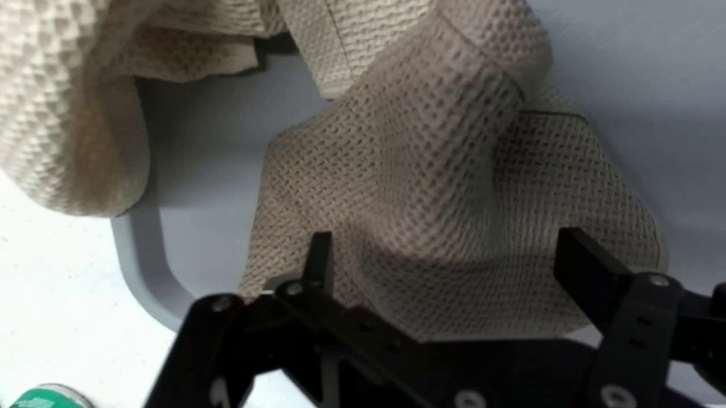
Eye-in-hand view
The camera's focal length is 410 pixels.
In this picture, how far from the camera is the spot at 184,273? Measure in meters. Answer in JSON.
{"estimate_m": 0.259}

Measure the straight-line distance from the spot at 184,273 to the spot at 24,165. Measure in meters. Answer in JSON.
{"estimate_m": 0.135}

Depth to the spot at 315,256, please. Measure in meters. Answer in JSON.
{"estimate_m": 0.135}

